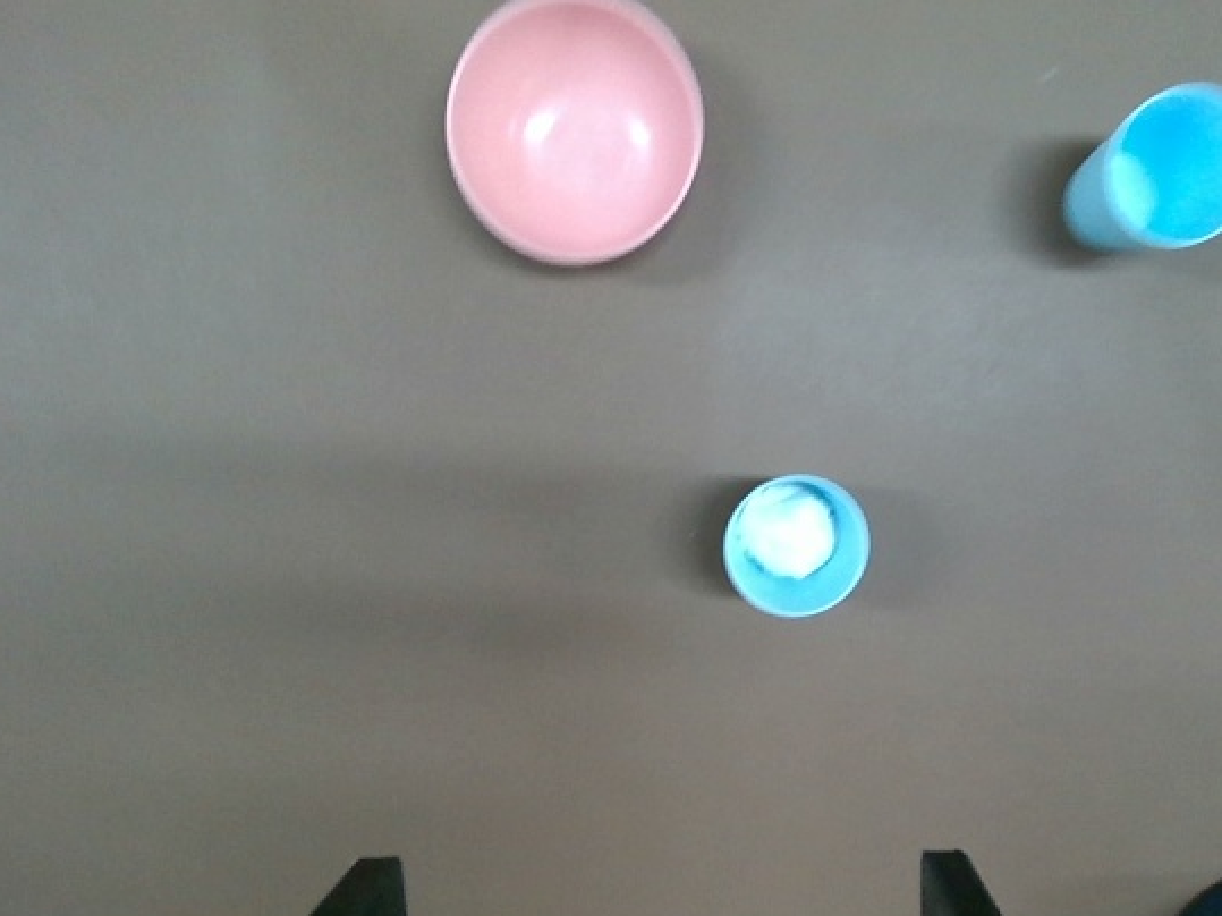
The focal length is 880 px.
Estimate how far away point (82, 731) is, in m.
0.57
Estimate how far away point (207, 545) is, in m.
0.55
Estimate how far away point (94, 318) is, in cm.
52.4
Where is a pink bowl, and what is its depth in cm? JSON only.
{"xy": [574, 128], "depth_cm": 49.7}
